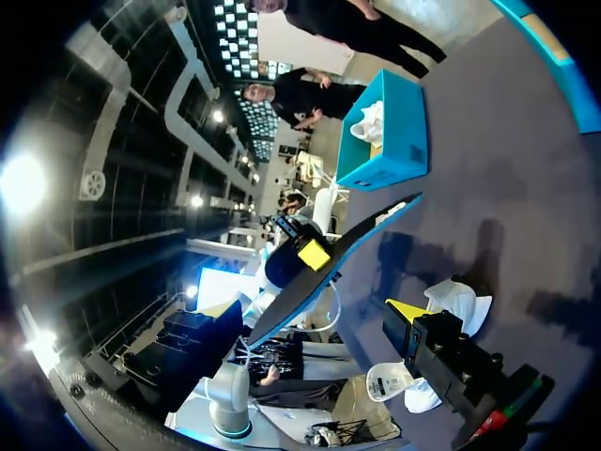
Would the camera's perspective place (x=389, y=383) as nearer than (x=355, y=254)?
Yes

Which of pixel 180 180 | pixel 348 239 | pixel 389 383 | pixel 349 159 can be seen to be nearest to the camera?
pixel 348 239

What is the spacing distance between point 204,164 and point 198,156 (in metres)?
0.451

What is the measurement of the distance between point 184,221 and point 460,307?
662.5 cm

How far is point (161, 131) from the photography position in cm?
333.1

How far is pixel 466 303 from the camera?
21.2 centimetres

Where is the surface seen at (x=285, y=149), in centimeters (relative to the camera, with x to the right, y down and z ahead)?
(-104.0, -294.3, 668.8)

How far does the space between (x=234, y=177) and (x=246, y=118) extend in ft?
7.802

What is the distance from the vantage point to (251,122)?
6569 mm

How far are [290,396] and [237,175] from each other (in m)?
7.187

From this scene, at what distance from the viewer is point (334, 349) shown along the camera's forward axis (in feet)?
5.532

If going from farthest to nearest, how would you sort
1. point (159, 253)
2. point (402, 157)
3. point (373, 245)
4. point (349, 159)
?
point (159, 253)
point (349, 159)
point (373, 245)
point (402, 157)

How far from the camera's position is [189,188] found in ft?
17.097

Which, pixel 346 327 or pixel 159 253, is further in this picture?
pixel 159 253

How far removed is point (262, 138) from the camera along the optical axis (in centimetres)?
692.1

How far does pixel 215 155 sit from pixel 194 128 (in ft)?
4.912

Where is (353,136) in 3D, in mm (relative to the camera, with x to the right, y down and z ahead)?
(167, -396, 752)

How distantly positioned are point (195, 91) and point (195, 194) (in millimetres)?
3360

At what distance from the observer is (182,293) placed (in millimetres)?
5350

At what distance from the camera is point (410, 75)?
60.63 inches

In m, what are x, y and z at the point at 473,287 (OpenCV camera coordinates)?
(0.284, 0.099, 0.256)

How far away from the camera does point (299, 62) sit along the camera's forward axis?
4244 millimetres

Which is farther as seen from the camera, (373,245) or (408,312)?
(373,245)
